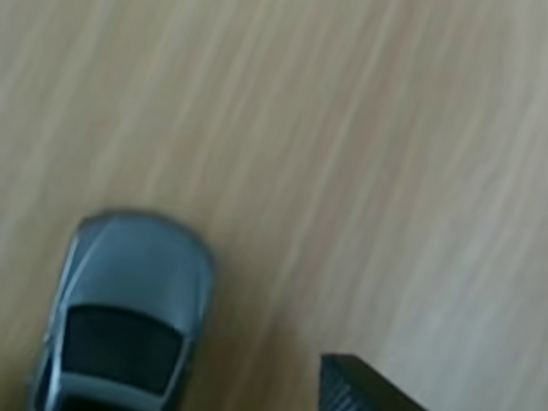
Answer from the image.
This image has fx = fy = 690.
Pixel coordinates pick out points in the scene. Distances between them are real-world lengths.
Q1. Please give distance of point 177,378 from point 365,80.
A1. 2.7 inches

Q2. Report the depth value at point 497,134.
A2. 5.6 inches

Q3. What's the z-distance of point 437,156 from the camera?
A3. 5.5 inches

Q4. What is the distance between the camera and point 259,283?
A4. 5.2 inches

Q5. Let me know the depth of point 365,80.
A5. 5.4 inches

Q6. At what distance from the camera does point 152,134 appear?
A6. 5.1 inches

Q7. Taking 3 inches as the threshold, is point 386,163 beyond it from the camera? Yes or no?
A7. yes

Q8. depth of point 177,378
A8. 4.4 inches

